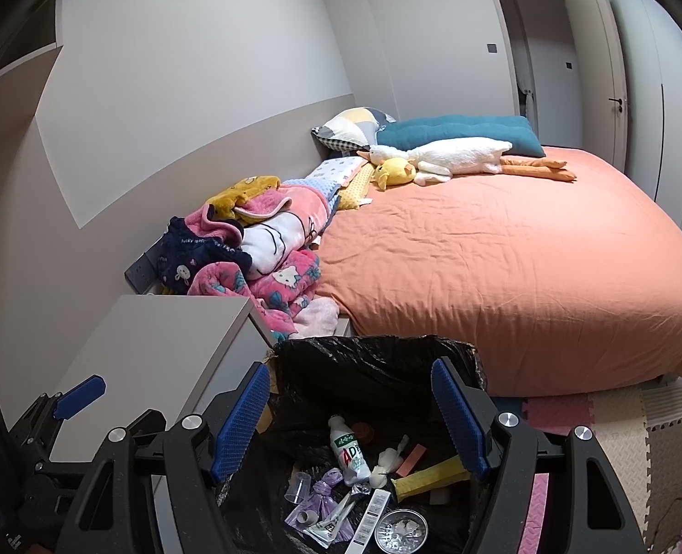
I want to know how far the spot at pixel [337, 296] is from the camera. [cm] Roughly 80 cm from the viewpoint.
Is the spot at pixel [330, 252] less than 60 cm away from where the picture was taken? No.
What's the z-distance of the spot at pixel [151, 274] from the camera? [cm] About 69 cm from the camera.
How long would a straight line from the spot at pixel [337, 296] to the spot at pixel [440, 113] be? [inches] The distance is about 93 in.
